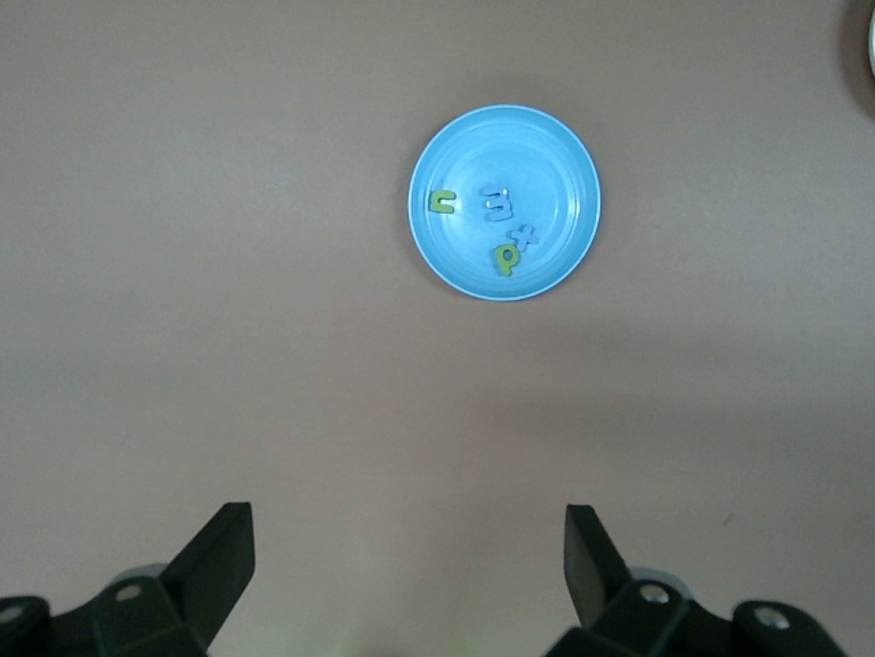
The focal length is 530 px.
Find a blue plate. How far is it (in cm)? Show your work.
Location: (506, 195)
Endpoints: (504, 106), (504, 300)
Apparent span = 300 - 106 = 194 px
Physical span ~ 19.9 cm
Depth = focal length * physical span / apparent span = 530 * 19.9 / 194 = 54.4 cm
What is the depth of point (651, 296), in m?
0.585
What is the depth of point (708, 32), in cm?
54.1
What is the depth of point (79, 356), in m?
0.615
